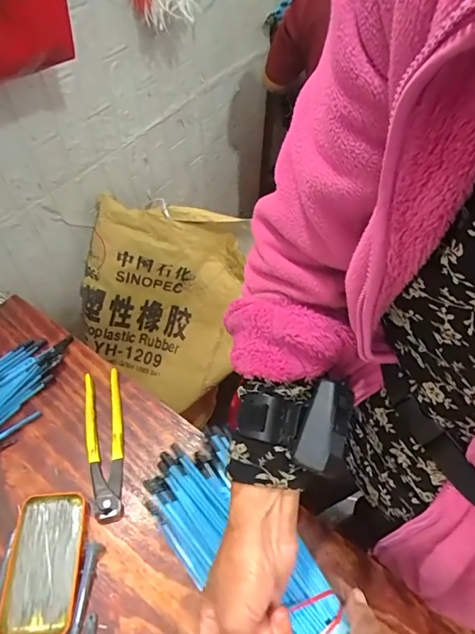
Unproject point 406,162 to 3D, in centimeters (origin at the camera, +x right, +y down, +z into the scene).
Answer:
(7.3, -6.7, 18.2)

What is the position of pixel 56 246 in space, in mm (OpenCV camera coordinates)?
(-478, -186, 1109)

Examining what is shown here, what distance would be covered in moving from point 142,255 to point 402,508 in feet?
2.978

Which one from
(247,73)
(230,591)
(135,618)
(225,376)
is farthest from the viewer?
(247,73)

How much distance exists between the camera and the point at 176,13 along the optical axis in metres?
0.975

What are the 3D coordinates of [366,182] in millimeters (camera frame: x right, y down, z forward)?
(75, -78, 243)

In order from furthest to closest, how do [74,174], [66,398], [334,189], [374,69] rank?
[74,174]
[66,398]
[334,189]
[374,69]

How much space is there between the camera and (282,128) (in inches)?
77.53

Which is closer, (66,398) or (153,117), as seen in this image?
(66,398)

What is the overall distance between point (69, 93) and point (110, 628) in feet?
3.222

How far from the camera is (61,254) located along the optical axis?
1.140m

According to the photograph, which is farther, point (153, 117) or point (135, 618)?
point (153, 117)

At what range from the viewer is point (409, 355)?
0.941ft

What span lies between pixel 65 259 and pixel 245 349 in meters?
0.970

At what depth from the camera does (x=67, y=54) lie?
79.5 centimetres

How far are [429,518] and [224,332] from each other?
89.5 cm

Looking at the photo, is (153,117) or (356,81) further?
(153,117)

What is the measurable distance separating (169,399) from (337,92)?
1.053 meters

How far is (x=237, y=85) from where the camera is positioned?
148.0 cm

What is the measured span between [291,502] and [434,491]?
4.29 inches

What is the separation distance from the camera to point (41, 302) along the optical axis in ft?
3.860

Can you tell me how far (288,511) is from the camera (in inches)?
13.04

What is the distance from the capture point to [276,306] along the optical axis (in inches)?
13.10
